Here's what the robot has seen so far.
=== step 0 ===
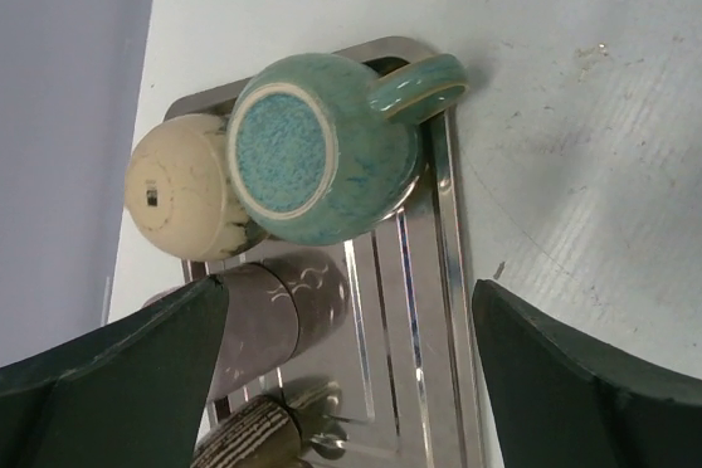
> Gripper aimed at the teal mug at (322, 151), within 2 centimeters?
no
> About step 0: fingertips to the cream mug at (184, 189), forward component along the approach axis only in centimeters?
12.4 centimeters
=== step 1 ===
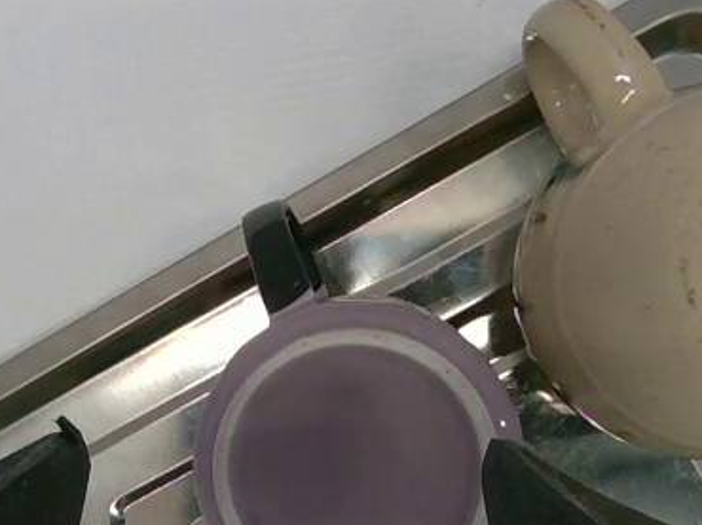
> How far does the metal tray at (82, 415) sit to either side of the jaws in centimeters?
7.9 centimeters left
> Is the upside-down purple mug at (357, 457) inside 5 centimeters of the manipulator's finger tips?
yes
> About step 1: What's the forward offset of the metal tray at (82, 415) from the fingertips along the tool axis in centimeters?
7.8 centimeters
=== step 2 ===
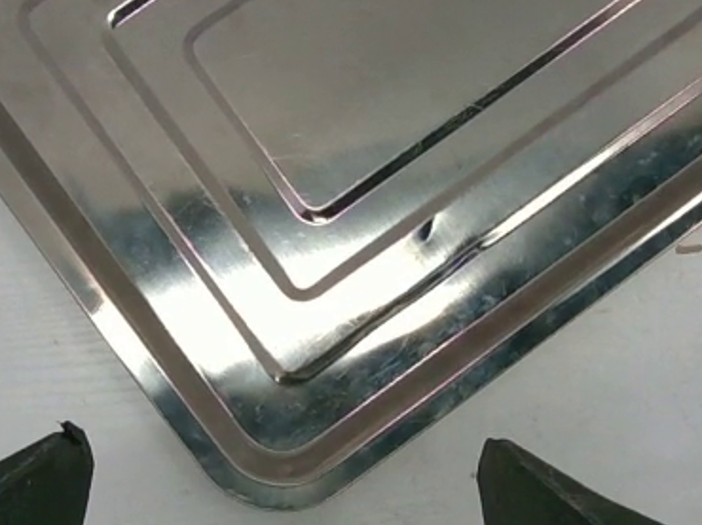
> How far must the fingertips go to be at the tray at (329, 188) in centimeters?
15.9 centimeters
